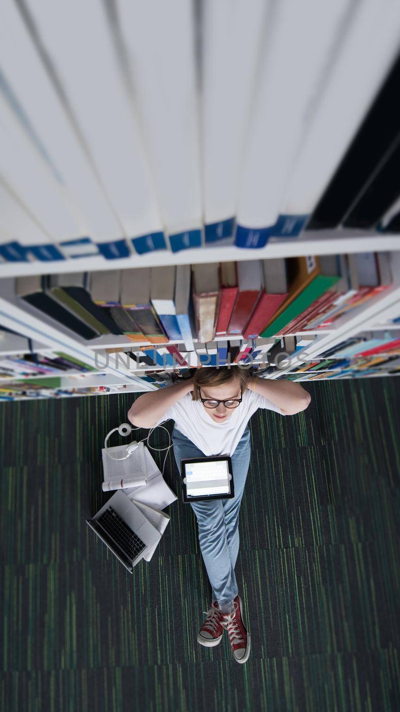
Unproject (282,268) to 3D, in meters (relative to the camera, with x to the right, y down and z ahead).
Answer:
(0.17, -0.18, 0.76)

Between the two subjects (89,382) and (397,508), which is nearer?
(89,382)

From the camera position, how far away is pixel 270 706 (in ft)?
6.30

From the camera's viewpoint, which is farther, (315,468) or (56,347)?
(315,468)

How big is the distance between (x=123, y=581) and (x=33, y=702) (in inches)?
29.8

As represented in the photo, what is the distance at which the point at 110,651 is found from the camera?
2.01 m

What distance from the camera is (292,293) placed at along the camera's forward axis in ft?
2.51

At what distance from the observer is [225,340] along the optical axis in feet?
4.14

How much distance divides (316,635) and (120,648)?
1.10 meters

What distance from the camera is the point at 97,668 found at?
1989 mm

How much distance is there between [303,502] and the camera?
87.2 inches

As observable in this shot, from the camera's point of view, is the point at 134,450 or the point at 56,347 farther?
the point at 134,450

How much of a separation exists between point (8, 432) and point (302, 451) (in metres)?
1.89

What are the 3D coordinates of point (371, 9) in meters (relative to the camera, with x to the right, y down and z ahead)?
(0.13, -0.26, 0.27)

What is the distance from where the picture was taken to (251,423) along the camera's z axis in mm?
2325

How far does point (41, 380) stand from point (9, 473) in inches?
41.5

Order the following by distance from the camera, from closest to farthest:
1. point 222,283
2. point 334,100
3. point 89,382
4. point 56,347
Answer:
point 334,100
point 222,283
point 56,347
point 89,382

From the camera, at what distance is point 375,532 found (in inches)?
84.8

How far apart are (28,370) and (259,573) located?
5.73ft

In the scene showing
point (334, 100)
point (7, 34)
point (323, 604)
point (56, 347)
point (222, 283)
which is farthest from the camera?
point (323, 604)

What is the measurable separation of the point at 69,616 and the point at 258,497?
4.21 ft

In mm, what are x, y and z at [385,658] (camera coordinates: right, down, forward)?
(1028, 1677, 1990)

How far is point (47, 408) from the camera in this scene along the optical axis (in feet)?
7.75
